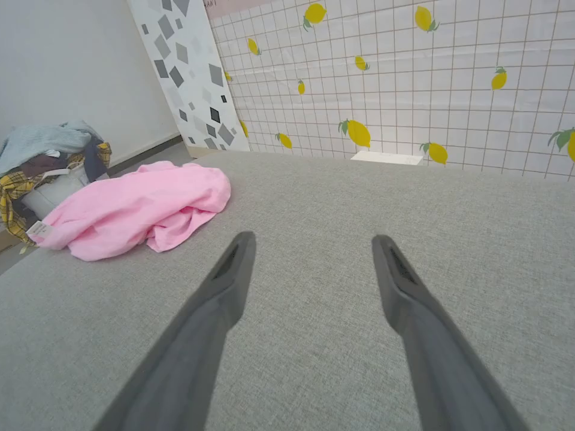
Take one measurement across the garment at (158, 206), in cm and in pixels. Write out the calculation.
Actual size ~ 27.1 cm
Edge pixels: (43, 247), (229, 182)
Size in the image = sqrt((229 - 43)**2 + (247 - 182)**2) = 197 px
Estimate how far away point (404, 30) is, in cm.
74.2
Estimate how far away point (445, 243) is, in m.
0.26
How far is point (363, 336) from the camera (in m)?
0.20
